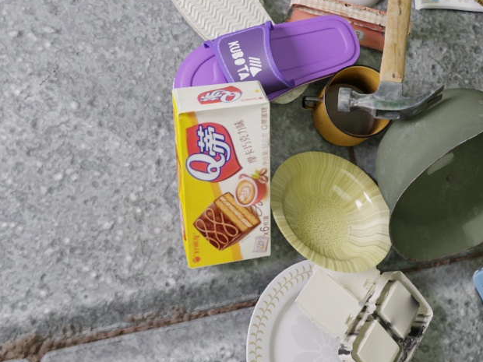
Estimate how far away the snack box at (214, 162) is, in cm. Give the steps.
Edge pixels: (221, 83), (233, 262)
True size across the line of sight ≈ 22.4 cm
Size in pixels = √((233 - 221)² + (262 - 83)²) = 179 px
Focal length ≈ 710 px
Depth = focal length · true size / size in pixels = 710 · 22.4 / 179 = 88.8 cm
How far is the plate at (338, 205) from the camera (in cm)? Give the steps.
Edge pixels: (270, 210), (389, 211)
True size across the line of sight ≈ 16.0 cm
Size in pixels = √((389 - 270)² + (211 - 210)²) = 119 px
Depth = focal length · true size / size in pixels = 710 · 16.0 / 119 = 95.5 cm
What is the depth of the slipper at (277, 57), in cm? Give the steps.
Edge pixels: (173, 87), (355, 34)
True size across the line of sight ≈ 24.8 cm
Size in pixels = √((355 - 173)² + (87 - 34)²) = 190 px
Depth = focal length · true size / size in pixels = 710 · 24.8 / 190 = 92.7 cm
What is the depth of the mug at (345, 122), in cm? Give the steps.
Edge pixels: (312, 119), (379, 80)
True size across the line of sight ≈ 10.9 cm
Size in pixels = √((379 - 312)² + (119 - 80)²) = 78 px
Depth = focal length · true size / size in pixels = 710 · 10.9 / 78 = 99.2 cm
